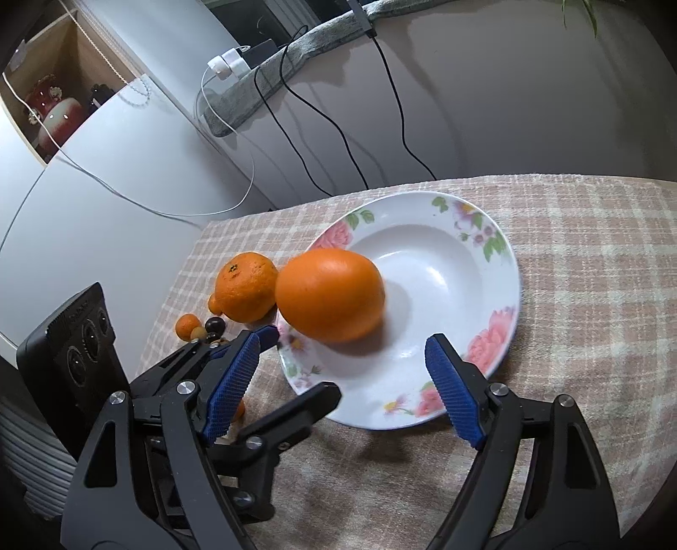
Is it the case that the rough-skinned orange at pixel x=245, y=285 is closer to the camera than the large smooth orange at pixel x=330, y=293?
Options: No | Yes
No
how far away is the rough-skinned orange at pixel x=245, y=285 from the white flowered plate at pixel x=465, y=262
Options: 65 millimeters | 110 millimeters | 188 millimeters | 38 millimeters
188 millimeters
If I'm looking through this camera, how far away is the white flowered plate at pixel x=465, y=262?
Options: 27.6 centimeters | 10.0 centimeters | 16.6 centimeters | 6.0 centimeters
16.6 centimeters
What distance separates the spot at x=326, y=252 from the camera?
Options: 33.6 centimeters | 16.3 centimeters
16.3 centimeters
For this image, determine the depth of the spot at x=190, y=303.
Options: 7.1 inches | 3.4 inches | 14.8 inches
14.8 inches
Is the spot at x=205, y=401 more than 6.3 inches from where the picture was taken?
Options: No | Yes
No
